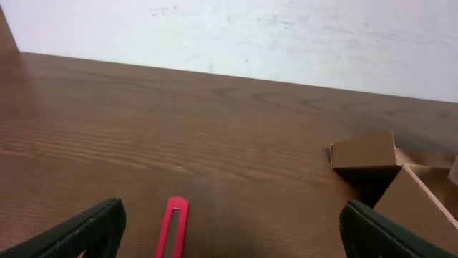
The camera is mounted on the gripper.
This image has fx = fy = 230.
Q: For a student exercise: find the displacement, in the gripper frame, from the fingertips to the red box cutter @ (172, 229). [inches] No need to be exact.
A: Left 2 inches, down 5 inches, forward 4 inches
